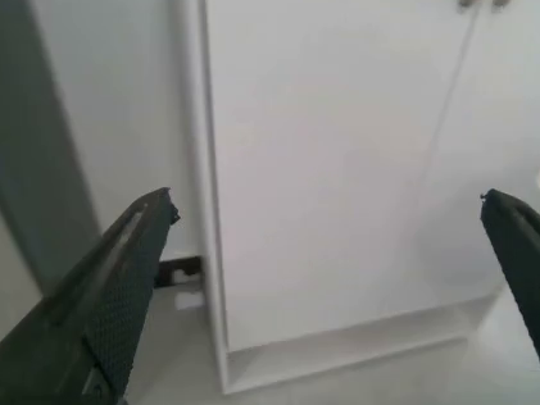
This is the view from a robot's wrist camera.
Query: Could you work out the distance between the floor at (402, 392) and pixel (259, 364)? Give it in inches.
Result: Approx. 10 in
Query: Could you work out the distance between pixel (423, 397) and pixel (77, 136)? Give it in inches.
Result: Approx. 28 in
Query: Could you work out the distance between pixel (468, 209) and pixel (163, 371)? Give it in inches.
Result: Approx. 22 in
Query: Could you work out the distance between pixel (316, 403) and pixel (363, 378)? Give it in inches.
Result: Approx. 4 in
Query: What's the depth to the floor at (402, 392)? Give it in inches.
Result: Approx. 28 in
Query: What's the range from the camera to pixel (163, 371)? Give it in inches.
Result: Approx. 29 in
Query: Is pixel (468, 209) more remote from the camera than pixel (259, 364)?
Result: No
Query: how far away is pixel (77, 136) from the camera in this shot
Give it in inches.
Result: Approx. 24 in
